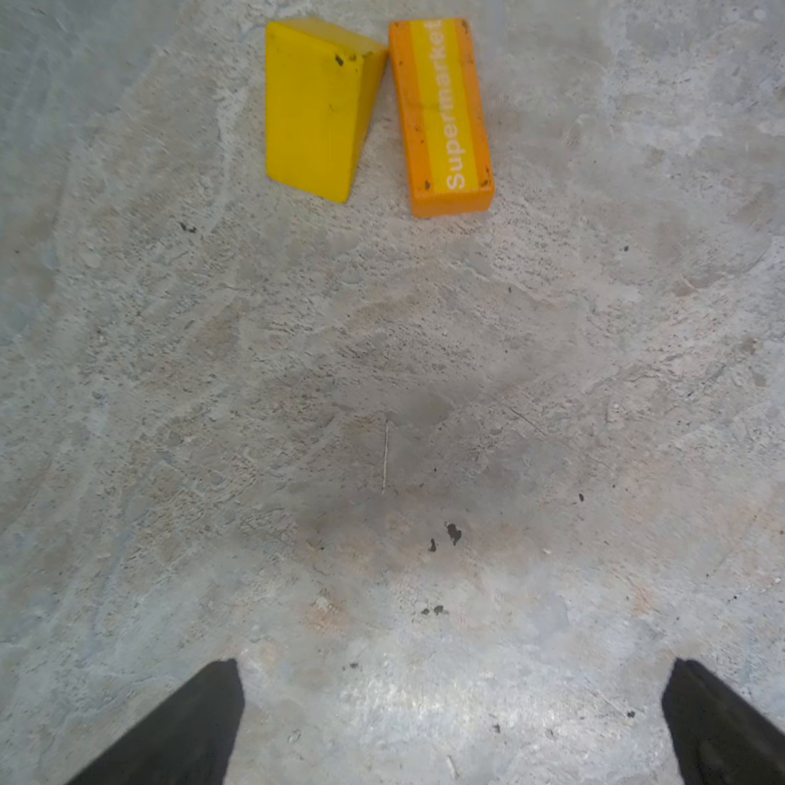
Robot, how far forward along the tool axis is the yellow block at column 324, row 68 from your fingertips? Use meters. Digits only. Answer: 0.108
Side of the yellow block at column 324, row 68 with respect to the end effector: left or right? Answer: left
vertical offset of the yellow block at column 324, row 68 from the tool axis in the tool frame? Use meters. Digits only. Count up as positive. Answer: 0.115
